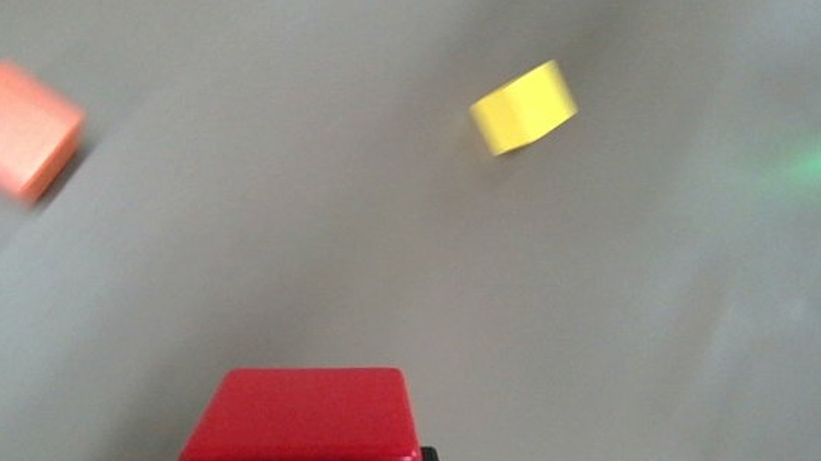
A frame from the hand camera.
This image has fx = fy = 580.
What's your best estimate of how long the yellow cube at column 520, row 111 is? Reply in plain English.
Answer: Roughly 7.6cm at its longest.
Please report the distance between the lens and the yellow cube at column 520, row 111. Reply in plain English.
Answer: Estimated at 47.3cm.
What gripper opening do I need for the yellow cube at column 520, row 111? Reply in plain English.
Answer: Maybe 5.1cm.
